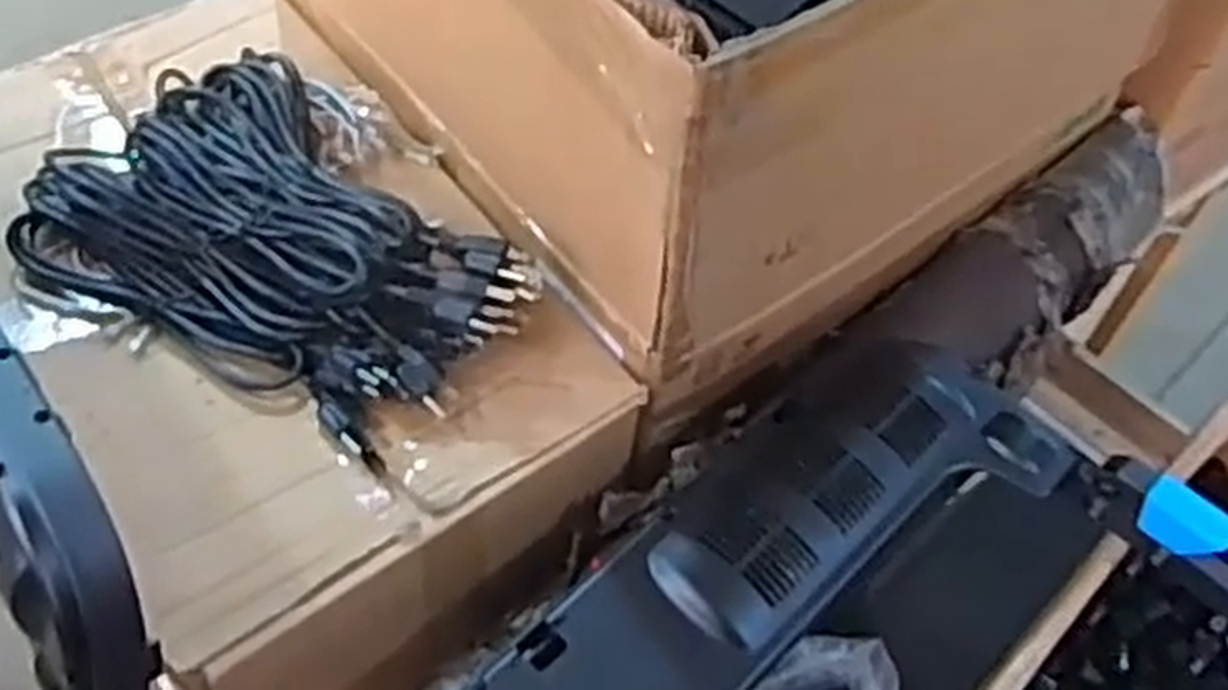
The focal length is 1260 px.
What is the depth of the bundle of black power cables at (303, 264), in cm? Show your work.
Edge pixels: (32, 176), (385, 472)
Real span ≈ 32.4 cm
Span in the image = sqrt((385 - 32)^2 + (472 - 176)^2) = 461 px
Distance = focal length * real span / span in the image = 1260 * 32.4 / 461 = 88.6 cm
